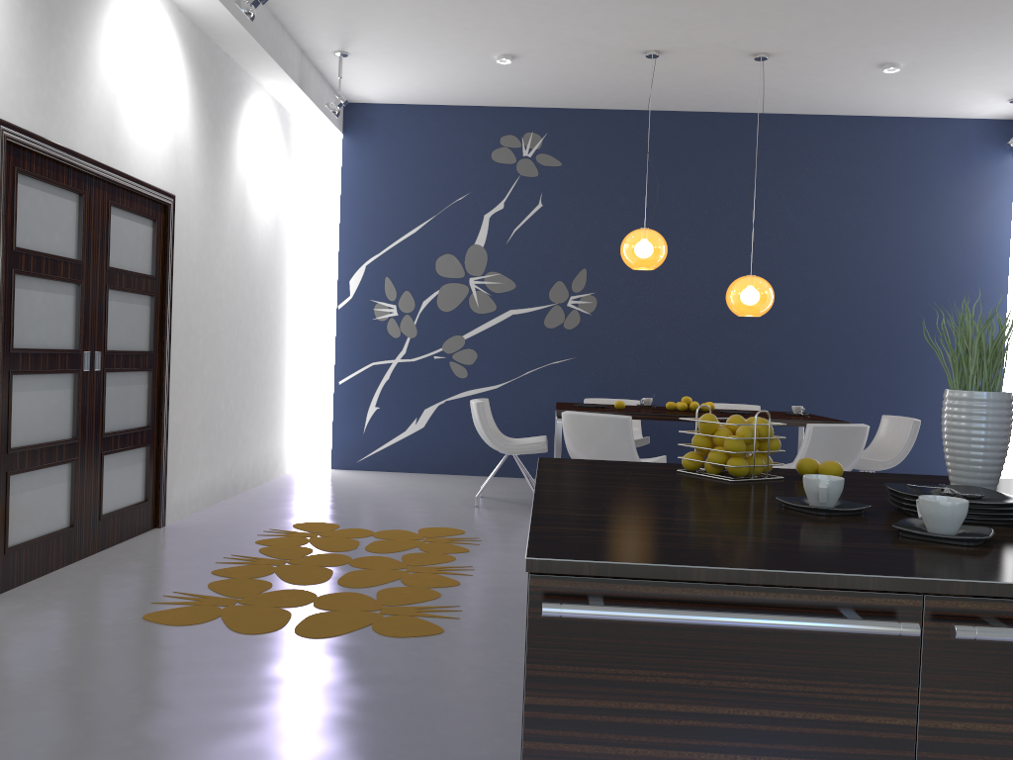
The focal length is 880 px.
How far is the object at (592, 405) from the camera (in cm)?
672.7
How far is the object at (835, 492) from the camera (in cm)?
176.2
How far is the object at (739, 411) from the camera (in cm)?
664.1
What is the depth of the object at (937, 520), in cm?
151.7
